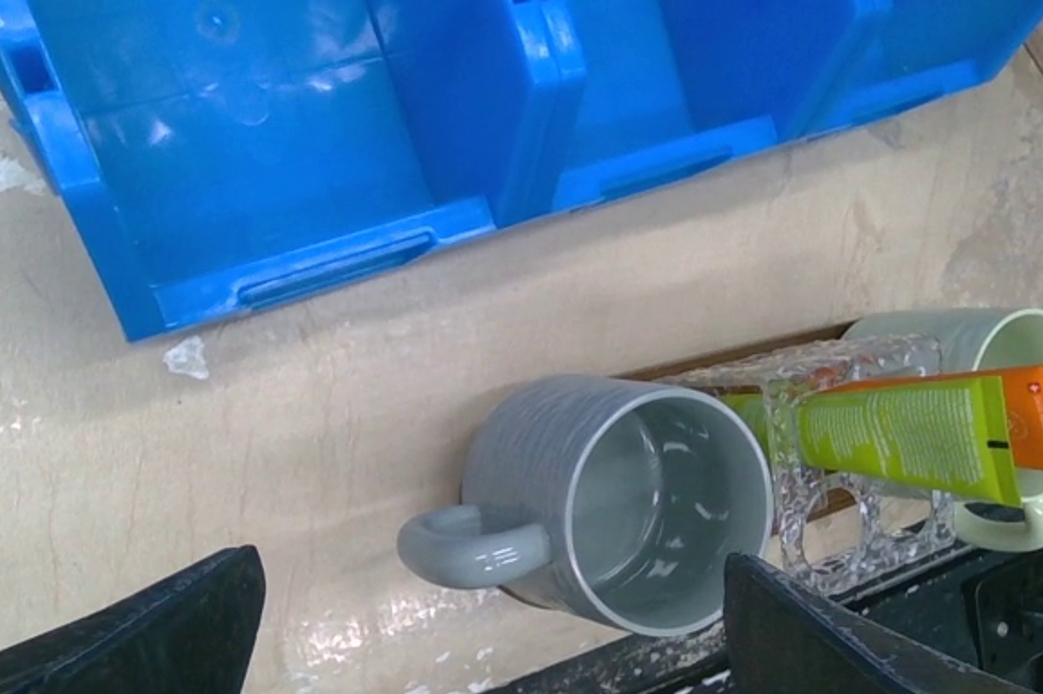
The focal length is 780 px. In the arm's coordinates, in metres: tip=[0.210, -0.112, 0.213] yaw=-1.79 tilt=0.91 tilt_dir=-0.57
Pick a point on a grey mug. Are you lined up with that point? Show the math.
Grey mug: at (617, 496)
Spot straight below the gripper: (312, 491)
Offset right in the image ≈ 0.130 m
Offset up in the image ≈ -0.003 m
Image right, in the arm's axes = (cos(yaw), sin(yaw)) = (cos(-1.79), sin(-1.79)) = (-0.217, -0.976)
Image up, in the arm's axes = (-sin(yaw), cos(yaw)) = (0.976, -0.217)
Move = offset right · image right + offset up · image up = 0.130 · (-0.217, -0.976) + (-0.003) · (0.976, -0.217) = (-0.031, -0.126) m
Goal = tip + move = (0.210, -0.112) + (-0.031, -0.126) = (0.179, -0.238) m
Length of the move = √((-0.031)² + (-0.126)²) = 0.130 m
Lined up (within 0.02 m)? 0.130 ≥ 0.02, so no
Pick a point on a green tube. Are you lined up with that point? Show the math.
Green tube: at (904, 432)
Spot straight below the gripper: (312, 491)
Offset right in the image ≈ 0.186 m
Offset up in the image ≈ 0.026 m
Image right, in the arm's axes = (cos(yaw), sin(yaw)) = (cos(-1.79), sin(-1.79)) = (-0.217, -0.976)
Image up, in the arm's axes = (-sin(yaw), cos(yaw)) = (0.976, -0.217)
Move = offset right · image right + offset up · image up = 0.186 · (-0.217, -0.976) + 0.026 · (0.976, -0.217) = (-0.015, -0.187) m
Goal = tip + move = (0.210, -0.112) + (-0.015, -0.187) = (0.195, -0.299) m
Length of the move = √((-0.015)² + (-0.187)²) = 0.188 m
Lined up (within 0.02 m)? 0.188 ≥ 0.02, so no
